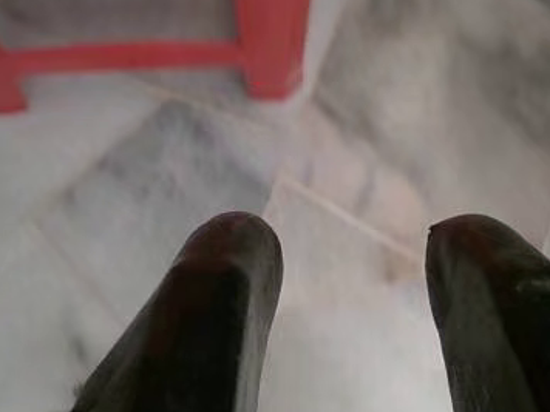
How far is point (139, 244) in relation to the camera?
664 mm

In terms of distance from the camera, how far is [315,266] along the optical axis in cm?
68.2

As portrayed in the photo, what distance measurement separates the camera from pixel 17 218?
2.144 ft

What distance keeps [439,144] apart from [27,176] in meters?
0.448

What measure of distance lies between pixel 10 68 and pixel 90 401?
21.09 inches

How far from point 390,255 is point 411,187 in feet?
0.266

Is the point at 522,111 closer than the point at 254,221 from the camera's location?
No

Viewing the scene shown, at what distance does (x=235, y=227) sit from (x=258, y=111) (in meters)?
0.602

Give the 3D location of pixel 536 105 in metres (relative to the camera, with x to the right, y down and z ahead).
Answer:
(0.313, -0.120, 0.730)

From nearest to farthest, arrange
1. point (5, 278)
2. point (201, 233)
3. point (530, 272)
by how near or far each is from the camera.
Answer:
point (530, 272) → point (201, 233) → point (5, 278)

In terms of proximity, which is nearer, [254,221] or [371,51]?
[254,221]

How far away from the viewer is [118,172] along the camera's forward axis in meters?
0.667

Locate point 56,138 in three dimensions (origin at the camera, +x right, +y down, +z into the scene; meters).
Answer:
(-0.227, -0.071, 0.664)

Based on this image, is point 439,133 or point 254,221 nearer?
point 254,221

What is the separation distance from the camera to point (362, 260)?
2.259 ft

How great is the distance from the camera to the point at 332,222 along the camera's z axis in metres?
0.688

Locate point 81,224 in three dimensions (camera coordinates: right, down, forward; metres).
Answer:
(-0.200, 0.019, 0.660)

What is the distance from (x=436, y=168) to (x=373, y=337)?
203 millimetres

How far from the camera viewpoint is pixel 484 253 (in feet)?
0.264

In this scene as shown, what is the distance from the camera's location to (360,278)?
0.686 meters

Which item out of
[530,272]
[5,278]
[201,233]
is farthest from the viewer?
[5,278]

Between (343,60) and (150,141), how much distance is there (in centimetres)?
23.3

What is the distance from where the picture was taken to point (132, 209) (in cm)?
66.6
